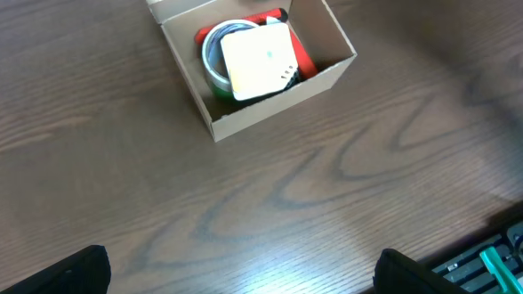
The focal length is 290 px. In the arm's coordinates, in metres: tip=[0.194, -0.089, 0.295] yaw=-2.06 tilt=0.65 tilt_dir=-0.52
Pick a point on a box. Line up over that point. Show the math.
Box: at (181, 16)
Spot straight below the gripper: (232, 227)
Error right in the picture ~ -0.065 m
Error up in the picture ~ 0.248 m
Picture right, in the arm's axes = (cos(yaw), sin(yaw)) = (cos(-2.06), sin(-2.06)) = (-0.470, -0.883)
Picture up, in the arm's axes = (-sin(yaw), cos(yaw)) = (0.883, -0.470)
Move = error right * picture right + error up * picture up = -0.065 * (-0.470, -0.883) + 0.248 * (0.883, -0.470) = (0.250, -0.059) m
Target = tip + move = (0.194, -0.089) + (0.250, -0.059) = (0.444, -0.148) m
Distance to move = sqrt(0.250**2 + (-0.059)**2) = 0.257 m
Lined up before moving (within 0.02 m)? 0.257 >= 0.02, so no
